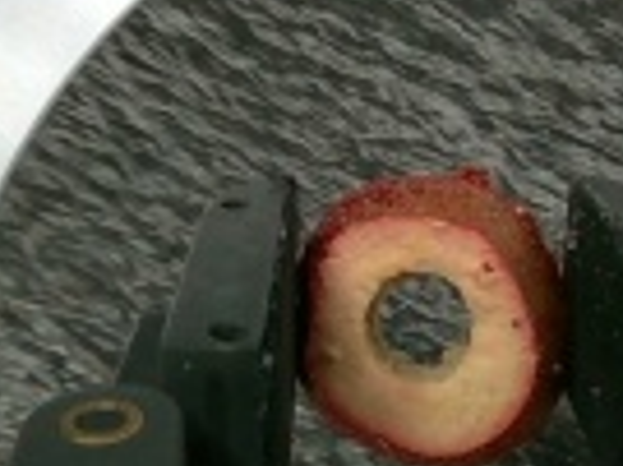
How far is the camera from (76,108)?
0.652ft

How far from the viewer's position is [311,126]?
7.50 inches

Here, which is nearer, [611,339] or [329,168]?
[611,339]

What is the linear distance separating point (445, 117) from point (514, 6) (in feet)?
0.078

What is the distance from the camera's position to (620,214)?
0.290ft

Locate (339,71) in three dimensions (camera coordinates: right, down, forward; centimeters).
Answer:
(0.5, -3.1, 19.0)

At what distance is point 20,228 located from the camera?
0.645 ft

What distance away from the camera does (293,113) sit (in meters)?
0.192

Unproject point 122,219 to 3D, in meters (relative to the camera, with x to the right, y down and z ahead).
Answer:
(-0.036, -0.003, 0.195)

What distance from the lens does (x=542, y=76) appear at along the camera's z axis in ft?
0.581

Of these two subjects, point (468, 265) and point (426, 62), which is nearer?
point (468, 265)

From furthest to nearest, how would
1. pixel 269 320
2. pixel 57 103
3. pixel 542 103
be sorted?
pixel 57 103
pixel 542 103
pixel 269 320

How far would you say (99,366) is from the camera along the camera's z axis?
0.191 meters

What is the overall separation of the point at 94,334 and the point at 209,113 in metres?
0.048

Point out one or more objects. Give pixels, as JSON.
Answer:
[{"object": "cored red fruit ring", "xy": [431, 343]}]

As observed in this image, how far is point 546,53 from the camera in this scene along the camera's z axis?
17.7 cm

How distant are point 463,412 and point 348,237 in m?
0.018

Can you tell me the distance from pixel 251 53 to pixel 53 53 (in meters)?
0.063
